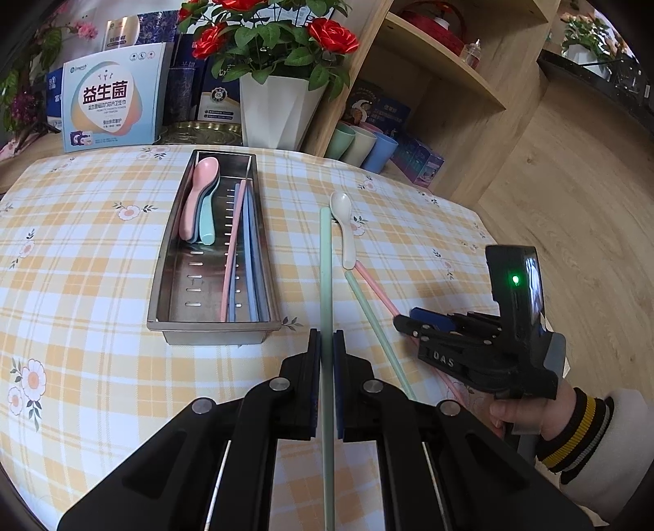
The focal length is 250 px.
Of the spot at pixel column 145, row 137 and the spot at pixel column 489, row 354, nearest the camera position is the spot at pixel column 489, row 354.
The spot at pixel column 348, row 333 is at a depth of 9.4 inches.
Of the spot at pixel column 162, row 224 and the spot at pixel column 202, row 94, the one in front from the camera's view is the spot at pixel column 162, row 224.
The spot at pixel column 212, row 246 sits 9.9 inches from the camera.
